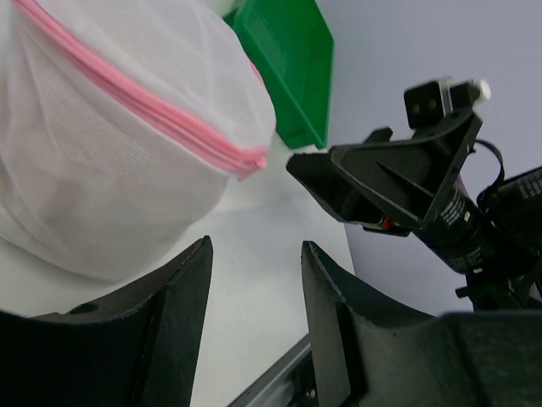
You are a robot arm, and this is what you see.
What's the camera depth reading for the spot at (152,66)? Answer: 14 cm.
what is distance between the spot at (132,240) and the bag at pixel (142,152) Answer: 7 cm.
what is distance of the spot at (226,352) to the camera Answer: 35 cm.
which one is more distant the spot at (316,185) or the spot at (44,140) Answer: The spot at (316,185).
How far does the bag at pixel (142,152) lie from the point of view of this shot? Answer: 15 cm.
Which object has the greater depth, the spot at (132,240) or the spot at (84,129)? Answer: The spot at (132,240).
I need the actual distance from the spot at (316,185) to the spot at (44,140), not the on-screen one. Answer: 19 cm.
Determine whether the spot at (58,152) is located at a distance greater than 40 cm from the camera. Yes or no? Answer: No.
